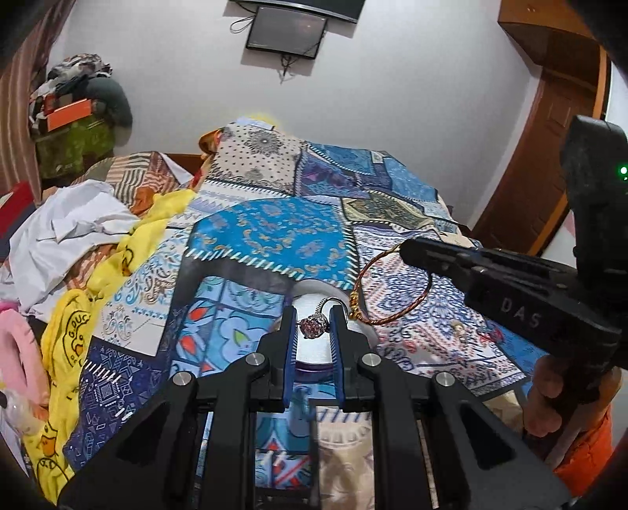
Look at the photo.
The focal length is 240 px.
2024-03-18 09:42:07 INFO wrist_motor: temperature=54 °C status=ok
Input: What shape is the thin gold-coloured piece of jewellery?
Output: A round hoop
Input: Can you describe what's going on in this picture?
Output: Black gripper jaws hold a piece of jewellery with a reddish stone above a bed with a patchwork cover, with piled clothes on the left and a hand at the right.
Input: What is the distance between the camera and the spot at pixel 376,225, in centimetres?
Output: 41.8 centimetres
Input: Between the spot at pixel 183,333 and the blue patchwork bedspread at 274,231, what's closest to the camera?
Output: the spot at pixel 183,333
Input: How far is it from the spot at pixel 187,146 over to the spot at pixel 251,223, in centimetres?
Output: 137.0 centimetres
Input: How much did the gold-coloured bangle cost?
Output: I can't tell its price from the photo.
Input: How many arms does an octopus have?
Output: Eight
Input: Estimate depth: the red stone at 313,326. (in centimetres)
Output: 12.5 centimetres
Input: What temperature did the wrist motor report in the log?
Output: 54 °C
